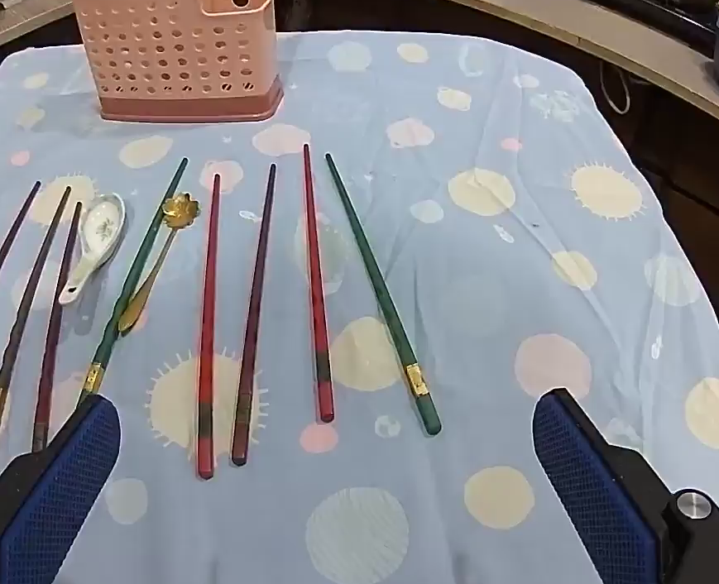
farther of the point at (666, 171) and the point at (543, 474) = The point at (666, 171)
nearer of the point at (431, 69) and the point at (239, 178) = The point at (239, 178)
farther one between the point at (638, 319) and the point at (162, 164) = The point at (162, 164)
